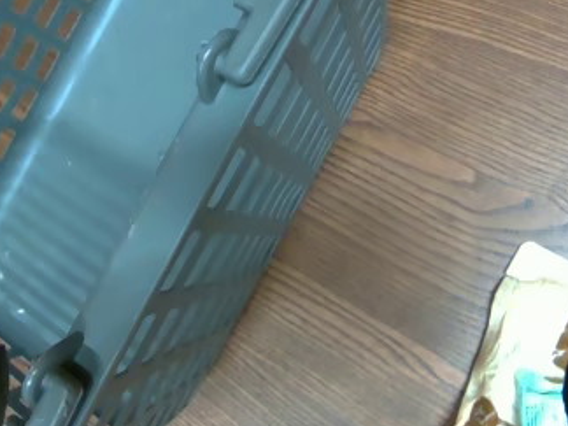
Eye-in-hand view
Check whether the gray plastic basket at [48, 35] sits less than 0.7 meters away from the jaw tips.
yes
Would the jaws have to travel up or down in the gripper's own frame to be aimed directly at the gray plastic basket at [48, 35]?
down
